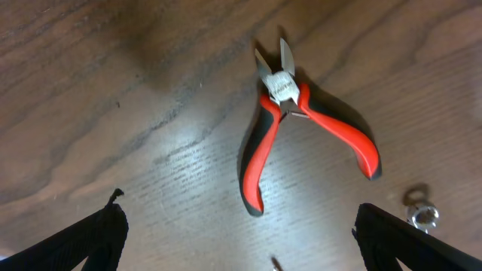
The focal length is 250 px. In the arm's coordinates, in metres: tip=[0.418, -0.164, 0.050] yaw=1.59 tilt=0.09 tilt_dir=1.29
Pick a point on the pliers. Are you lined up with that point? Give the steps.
Pliers: pixel (285, 91)
Going straight down, the gripper lands at: (230, 149)
Error right in the picture ~ 0.027 m
Error up in the picture ~ 0.038 m
Picture right, in the arm's axes = (cos(yaw), sin(yaw)) = (cos(1.59), sin(1.59)) = (-0.019, 1.000)
Picture up, in the arm's axes = (-sin(yaw), cos(yaw)) = (-1.000, -0.019)
Move = error right * picture right + error up * picture up = 0.027 * (-0.019, 1.000) + 0.038 * (-1.000, -0.019) = (-0.039, 0.026) m
New position = tip + move = (0.418, -0.164) + (-0.039, 0.026) = (0.379, -0.138) m
Distance to move = sqrt((-0.039)**2 + 0.026**2) = 0.047 m
Lined up (within 0.02 m)? 0.047 >= 0.02, so no
